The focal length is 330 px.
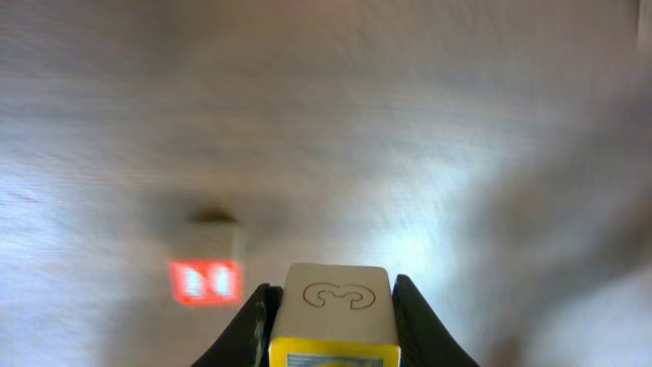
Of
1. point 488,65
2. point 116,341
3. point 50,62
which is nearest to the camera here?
point 50,62

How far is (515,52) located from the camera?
0.543 feet

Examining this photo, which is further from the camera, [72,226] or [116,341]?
[116,341]

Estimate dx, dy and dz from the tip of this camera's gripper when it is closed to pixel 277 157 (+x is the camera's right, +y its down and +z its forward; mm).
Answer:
(-24, -47, 75)

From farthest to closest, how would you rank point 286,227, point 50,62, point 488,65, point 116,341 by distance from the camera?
point 116,341 → point 286,227 → point 488,65 → point 50,62

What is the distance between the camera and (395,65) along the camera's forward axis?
158 millimetres

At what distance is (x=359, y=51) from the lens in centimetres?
15.2

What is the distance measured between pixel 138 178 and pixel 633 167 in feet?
0.987

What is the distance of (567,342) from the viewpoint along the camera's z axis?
31.7 cm

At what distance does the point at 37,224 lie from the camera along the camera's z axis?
0.538 ft

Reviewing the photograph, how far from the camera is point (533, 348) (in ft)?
1.024

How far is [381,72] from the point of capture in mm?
159

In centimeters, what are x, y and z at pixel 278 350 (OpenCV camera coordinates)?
(-1.0, 3.6, 7.2)

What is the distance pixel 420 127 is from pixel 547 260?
16.5cm

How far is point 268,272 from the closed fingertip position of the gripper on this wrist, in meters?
0.119

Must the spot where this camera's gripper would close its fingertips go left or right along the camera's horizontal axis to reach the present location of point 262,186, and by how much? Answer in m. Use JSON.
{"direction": "left", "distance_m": 0.033}

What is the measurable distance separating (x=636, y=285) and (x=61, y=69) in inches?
17.02

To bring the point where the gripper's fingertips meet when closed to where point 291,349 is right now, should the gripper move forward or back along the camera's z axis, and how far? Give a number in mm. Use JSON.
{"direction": "back", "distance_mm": 23}

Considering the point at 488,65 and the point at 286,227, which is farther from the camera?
the point at 286,227

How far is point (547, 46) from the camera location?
0.167 m

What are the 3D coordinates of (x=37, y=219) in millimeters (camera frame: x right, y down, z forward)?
(-144, 18, 163)

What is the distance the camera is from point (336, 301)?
8.2cm

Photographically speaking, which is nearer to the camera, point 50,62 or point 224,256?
point 50,62

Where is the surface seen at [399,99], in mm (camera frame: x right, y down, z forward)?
(37, -43, 167)

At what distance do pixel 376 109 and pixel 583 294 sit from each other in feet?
0.857

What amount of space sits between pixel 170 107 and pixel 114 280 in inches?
4.44

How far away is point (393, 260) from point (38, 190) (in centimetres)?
19.9
